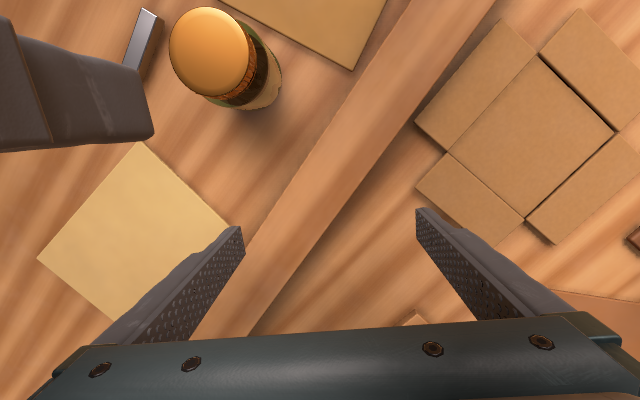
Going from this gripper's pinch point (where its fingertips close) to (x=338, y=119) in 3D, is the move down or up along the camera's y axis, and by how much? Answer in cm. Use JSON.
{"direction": "up", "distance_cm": 10.1}

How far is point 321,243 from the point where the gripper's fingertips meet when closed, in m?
0.131

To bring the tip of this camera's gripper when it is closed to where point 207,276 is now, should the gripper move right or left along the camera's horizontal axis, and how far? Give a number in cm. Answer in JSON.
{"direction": "left", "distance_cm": 6.7}

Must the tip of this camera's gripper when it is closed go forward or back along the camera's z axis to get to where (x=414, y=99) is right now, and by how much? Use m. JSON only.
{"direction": "forward", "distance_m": 0.049}

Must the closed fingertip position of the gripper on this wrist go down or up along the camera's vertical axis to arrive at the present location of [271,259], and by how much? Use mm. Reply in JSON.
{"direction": "down", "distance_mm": 42}

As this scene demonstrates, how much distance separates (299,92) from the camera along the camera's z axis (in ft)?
0.957

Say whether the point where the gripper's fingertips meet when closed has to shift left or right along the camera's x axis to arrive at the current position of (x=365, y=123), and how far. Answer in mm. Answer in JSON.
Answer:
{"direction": "right", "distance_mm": 38}

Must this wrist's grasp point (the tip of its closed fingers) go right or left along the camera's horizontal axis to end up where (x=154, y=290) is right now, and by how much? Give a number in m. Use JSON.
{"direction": "left", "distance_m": 0.082}

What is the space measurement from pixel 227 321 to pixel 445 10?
38.7 centimetres

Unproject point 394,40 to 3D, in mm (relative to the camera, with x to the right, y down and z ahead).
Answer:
(66, -141, 244)

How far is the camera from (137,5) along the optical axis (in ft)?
0.909

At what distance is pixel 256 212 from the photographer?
0.328 m

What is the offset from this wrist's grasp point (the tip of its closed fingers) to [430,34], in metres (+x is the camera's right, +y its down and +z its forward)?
(0.091, -0.169, 0.035)

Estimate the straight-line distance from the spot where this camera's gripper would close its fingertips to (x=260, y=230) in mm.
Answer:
114

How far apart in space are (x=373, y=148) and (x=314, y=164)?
0.060 meters

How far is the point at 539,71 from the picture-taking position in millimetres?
271

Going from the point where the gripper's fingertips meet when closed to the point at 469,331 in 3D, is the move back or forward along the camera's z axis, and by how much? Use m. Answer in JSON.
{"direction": "back", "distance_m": 0.139}

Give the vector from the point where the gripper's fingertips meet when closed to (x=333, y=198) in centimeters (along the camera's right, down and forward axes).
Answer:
(0.8, -2.5, 7.7)

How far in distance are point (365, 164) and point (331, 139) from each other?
4.2 cm

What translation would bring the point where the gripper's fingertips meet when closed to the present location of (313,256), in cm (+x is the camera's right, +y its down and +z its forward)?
(-1.4, 4.6, 13.3)
